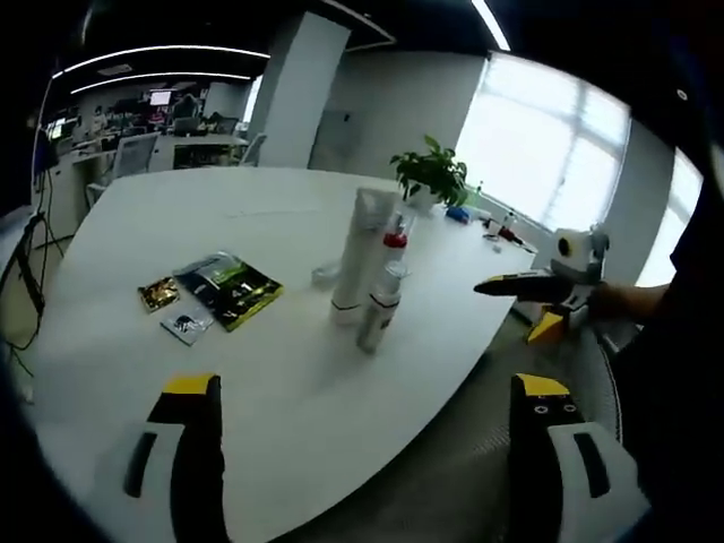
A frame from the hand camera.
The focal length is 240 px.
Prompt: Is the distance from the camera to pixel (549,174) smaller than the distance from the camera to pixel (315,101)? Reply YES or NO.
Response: YES

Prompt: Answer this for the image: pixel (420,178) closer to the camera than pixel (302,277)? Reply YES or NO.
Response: NO

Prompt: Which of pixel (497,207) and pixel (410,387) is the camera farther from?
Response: pixel (497,207)

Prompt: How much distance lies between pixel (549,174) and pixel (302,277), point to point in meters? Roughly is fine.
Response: 2.5

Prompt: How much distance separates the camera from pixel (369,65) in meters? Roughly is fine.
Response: 2.6

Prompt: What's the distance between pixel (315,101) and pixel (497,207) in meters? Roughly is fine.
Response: 2.5

